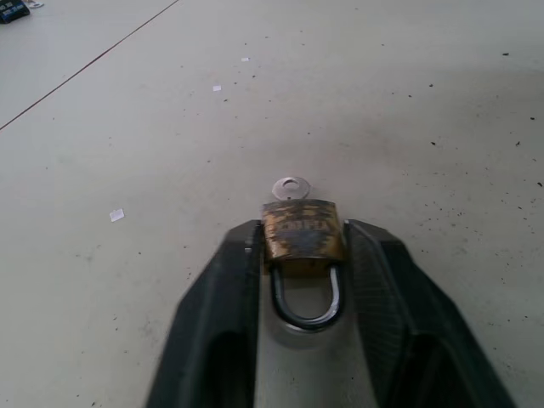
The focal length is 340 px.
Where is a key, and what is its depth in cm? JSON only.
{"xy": [291, 188], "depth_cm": 12.3}
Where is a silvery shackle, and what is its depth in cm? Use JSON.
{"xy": [310, 315], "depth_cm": 9.0}
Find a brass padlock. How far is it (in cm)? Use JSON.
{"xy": [303, 230], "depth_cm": 9.4}
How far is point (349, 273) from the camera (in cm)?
9.1
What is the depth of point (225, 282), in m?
0.07
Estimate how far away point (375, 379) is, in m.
0.07
